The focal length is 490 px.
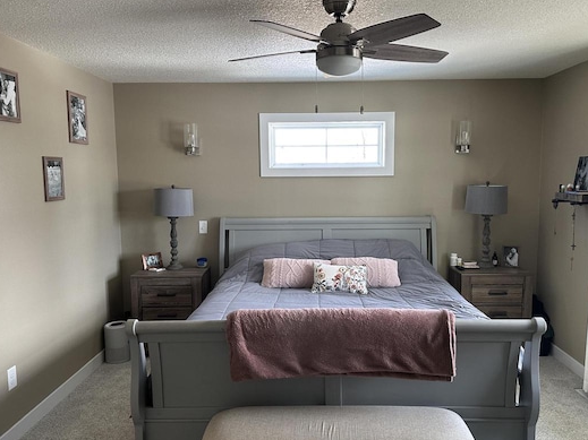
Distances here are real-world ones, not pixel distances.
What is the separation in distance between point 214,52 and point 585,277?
3267 millimetres

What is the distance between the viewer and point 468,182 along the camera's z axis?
180 inches

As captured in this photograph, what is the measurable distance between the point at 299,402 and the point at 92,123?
3062mm

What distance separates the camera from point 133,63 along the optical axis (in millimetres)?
3801

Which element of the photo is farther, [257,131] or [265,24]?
[257,131]

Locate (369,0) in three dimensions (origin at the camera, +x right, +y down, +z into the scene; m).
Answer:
(0.38, -1.08, 2.43)

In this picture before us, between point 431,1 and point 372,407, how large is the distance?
2.01 metres

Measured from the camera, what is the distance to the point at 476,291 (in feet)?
13.8

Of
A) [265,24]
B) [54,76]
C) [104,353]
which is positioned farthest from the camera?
[104,353]

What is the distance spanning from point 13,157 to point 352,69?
7.02 ft

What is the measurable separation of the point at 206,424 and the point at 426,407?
1052 millimetres

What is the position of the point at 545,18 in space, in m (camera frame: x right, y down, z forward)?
(1.40, -1.12, 2.72)

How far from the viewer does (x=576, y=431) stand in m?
2.93

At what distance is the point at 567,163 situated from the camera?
4.06 m

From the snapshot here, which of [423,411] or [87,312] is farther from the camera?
[87,312]

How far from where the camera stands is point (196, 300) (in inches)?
167

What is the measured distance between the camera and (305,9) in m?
2.56

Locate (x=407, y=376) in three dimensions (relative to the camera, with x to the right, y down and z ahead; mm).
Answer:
(520, 718, 2218)

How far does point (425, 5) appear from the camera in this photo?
2.51 meters

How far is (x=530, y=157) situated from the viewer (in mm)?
4541

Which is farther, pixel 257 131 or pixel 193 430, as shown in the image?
pixel 257 131

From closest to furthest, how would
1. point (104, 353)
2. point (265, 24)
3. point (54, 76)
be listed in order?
point (265, 24) → point (54, 76) → point (104, 353)

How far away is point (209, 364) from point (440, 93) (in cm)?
339
